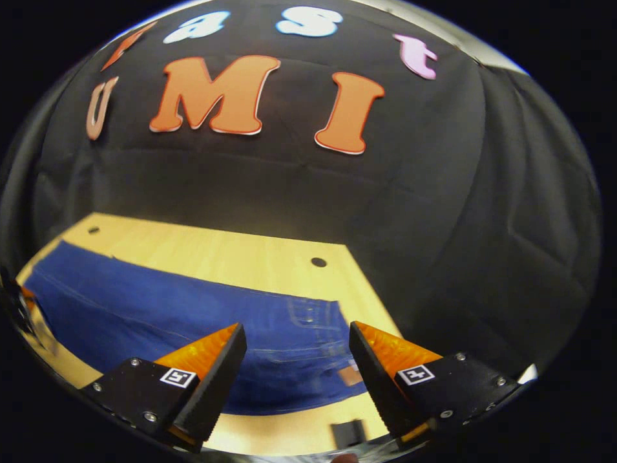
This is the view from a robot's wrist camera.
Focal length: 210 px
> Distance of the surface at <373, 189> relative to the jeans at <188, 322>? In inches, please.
About 25.1 in, straight-line.
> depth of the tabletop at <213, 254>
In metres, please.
0.525 m or so.
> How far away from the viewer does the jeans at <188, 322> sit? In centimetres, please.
29.1 cm or so.
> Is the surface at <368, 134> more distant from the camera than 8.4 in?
yes
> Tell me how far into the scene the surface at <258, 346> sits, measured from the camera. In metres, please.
0.292 m from the camera.
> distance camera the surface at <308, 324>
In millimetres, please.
It's about 371 mm away.
